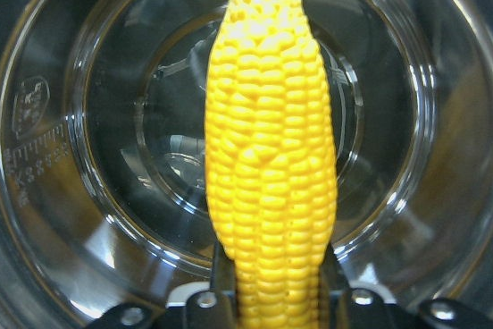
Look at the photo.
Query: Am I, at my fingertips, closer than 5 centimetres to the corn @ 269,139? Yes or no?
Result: no
